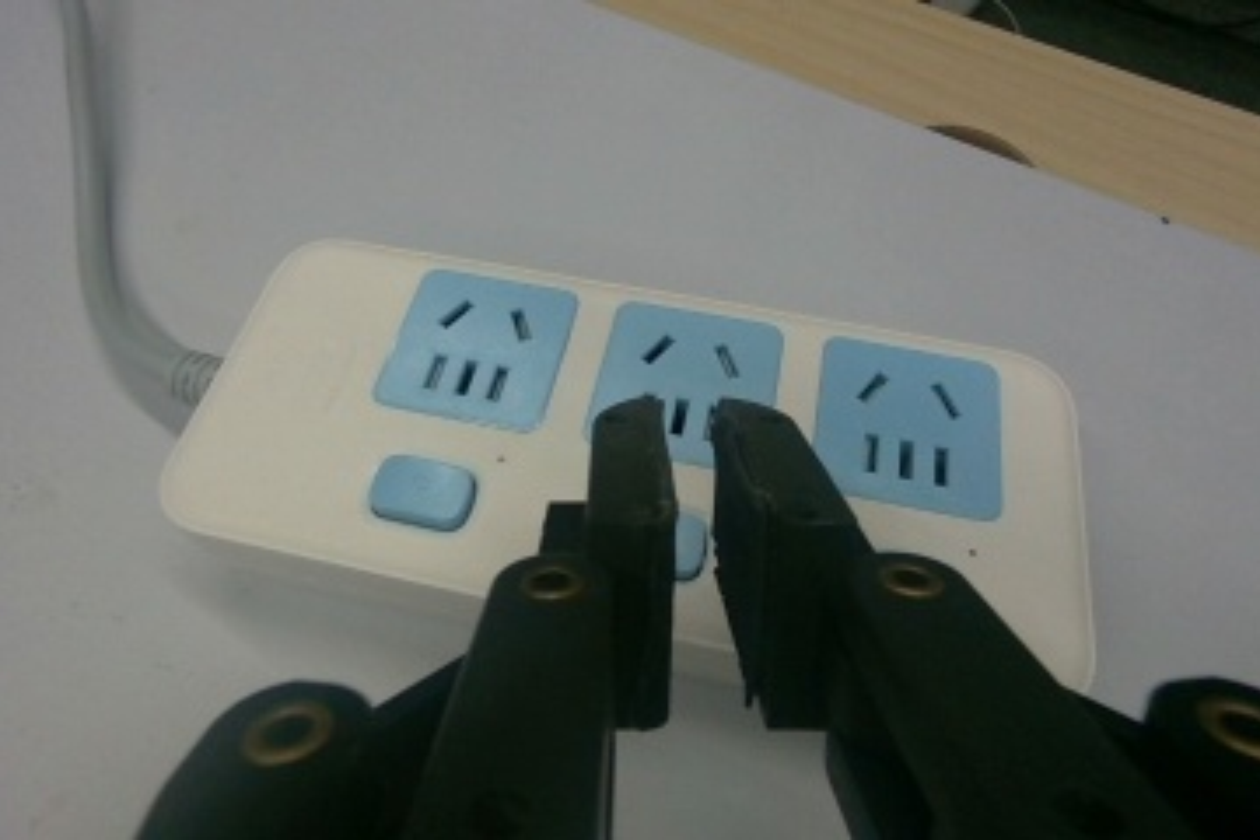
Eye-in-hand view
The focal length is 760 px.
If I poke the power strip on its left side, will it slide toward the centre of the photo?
yes
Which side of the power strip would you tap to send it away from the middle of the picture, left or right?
right
